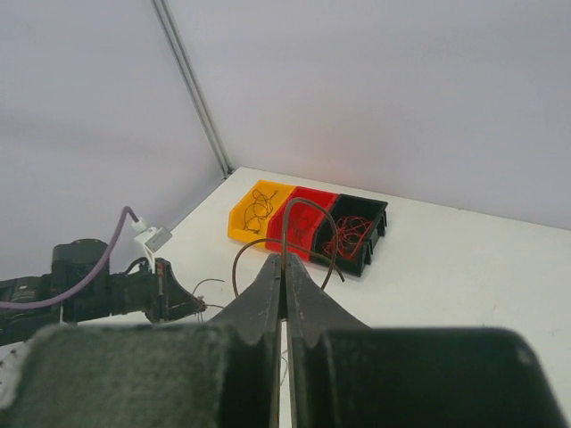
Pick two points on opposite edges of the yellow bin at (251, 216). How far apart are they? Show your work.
Physical size ≈ 18.6 cm
Edges: (238, 240), (273, 181)
Apparent size = √((273 - 238)² + (240 - 181)²) = 69 px
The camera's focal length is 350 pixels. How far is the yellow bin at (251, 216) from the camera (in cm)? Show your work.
Distance from the camera = focal length × physical size / apparent size = 350 × 18.6 / 69 = 94.3 cm
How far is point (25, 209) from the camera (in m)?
0.760
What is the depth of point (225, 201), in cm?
105.0
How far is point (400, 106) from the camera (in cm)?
73.4
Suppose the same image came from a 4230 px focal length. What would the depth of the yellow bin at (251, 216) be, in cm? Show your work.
Distance from the camera = focal length × physical size / apparent size = 4230 × 18.6 / 69 = 1140.3 cm
